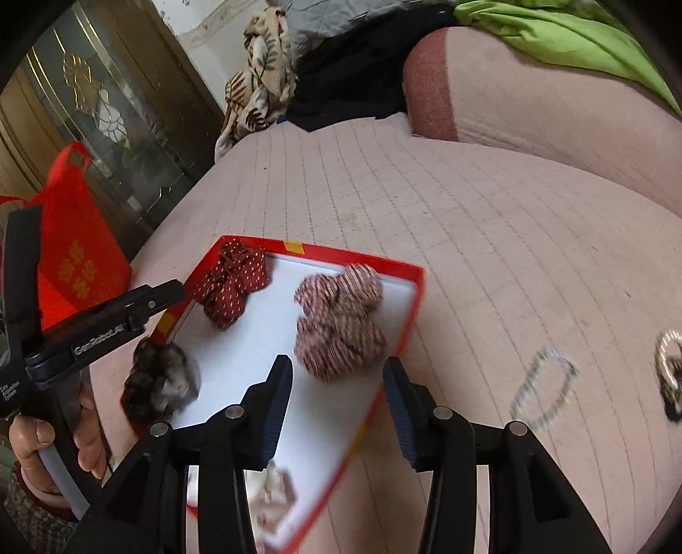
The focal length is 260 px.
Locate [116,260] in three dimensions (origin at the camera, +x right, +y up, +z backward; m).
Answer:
(-0.441, 0.068, -0.383)

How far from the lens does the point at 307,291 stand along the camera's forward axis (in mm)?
206

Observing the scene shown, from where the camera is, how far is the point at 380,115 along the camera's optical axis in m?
0.43

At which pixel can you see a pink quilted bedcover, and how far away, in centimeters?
[490,239], 21.8 centimeters

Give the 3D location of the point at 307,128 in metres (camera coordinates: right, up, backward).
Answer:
(-0.064, 0.355, -0.480)

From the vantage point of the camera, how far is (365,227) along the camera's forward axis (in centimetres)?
28.0

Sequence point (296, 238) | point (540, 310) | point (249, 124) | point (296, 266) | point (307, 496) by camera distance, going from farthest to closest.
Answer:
point (249, 124), point (296, 238), point (296, 266), point (540, 310), point (307, 496)

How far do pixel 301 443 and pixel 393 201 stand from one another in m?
0.27

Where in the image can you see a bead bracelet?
(544,390)

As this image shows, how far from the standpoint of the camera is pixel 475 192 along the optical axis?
258 mm

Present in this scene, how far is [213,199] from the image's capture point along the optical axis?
48.1cm

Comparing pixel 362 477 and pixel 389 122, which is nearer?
pixel 362 477

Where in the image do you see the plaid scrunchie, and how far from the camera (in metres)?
[339, 326], 0.182 metres

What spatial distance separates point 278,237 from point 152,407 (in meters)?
0.25

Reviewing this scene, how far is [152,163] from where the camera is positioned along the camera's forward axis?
0.73 m

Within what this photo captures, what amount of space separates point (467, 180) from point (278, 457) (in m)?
0.35

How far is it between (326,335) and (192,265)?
0.29 m

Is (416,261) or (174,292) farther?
(416,261)

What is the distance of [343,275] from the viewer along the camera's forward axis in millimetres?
201

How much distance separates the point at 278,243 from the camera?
26.9 cm

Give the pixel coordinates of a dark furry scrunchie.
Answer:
(160, 384)
